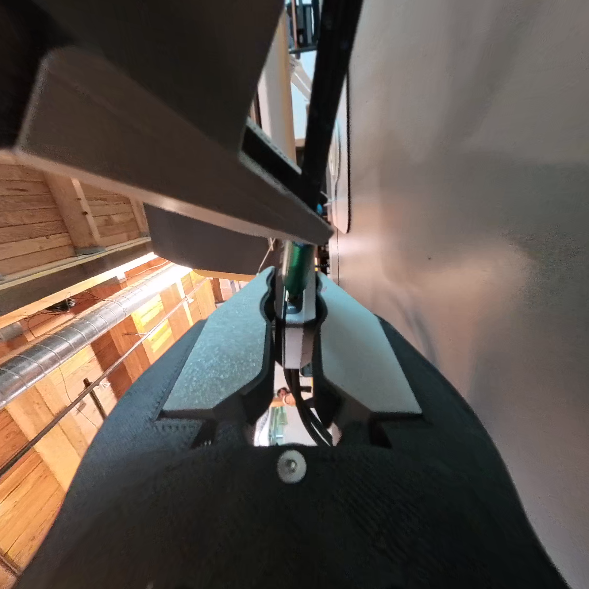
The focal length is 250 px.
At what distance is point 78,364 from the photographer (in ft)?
9.094

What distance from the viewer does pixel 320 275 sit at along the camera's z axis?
0.123 metres

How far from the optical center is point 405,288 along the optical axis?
6.31 inches

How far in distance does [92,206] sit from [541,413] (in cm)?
418.9

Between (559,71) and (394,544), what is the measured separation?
106mm

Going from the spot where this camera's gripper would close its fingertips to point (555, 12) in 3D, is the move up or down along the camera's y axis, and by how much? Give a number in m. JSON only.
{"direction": "up", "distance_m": 0.052}

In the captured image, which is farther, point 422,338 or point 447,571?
point 422,338

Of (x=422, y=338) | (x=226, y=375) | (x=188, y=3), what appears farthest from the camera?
(x=422, y=338)

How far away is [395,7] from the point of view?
14.2 cm

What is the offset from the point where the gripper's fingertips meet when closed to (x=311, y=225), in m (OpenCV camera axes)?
(0.005, -0.004, -0.086)

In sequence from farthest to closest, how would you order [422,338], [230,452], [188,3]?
1. [422,338]
2. [230,452]
3. [188,3]

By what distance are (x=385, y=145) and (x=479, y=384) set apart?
0.535 ft

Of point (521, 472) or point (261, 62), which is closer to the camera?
point (261, 62)

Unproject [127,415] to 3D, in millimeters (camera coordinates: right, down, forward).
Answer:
(-42, 31, 63)

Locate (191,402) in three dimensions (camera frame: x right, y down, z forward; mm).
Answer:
(-27, 29, 66)

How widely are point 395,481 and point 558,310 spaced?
5.9cm

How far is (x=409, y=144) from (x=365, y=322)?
113 millimetres

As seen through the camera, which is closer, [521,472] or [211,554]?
[211,554]

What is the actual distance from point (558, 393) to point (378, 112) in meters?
0.204

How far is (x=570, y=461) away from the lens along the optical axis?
0.062m

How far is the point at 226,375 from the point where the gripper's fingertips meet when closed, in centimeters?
9.0

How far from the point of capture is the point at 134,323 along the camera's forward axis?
10.470 feet

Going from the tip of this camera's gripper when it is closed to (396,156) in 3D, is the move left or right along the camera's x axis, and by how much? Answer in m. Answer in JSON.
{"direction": "right", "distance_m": 0.066}

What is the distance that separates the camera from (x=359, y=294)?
31.0 cm

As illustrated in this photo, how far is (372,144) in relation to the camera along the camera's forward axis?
20.6cm

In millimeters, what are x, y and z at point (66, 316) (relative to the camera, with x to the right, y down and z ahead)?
(-2412, 236, 2617)

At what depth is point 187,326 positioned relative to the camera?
15.153ft
